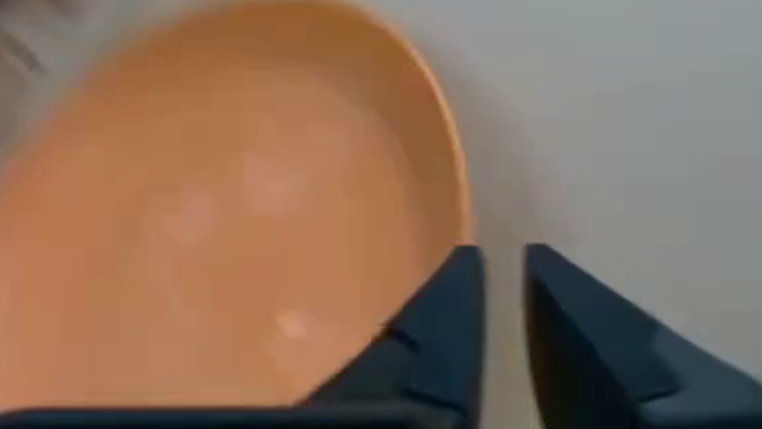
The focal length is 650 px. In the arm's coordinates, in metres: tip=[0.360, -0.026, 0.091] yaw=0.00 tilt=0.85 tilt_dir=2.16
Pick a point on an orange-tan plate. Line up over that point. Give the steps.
Orange-tan plate: at (221, 217)
Spot straight below the gripper: (663, 314)
Offset right in the picture ~ -0.179 m
Offset up in the picture ~ 0.046 m
Picture right, in the arm's axes = (cos(yaw), sin(yaw)) = (cos(0.00), sin(0.00)) = (1.000, 0.000)
Picture up, in the arm's axes = (-sin(yaw), cos(yaw)) = (0.000, 1.000)
Move = offset right * picture right + offset up * picture up = -0.179 * (1.000, 0.000) + 0.046 * (0.000, 1.000) = (-0.179, 0.046) m
Goal = tip + move = (0.360, -0.026) + (-0.179, 0.046) = (0.181, 0.020) m
Length of the move = sqrt((-0.179)**2 + 0.046**2) = 0.185 m
Already lined up (within 0.02 m)? 0.185 >= 0.02, so no
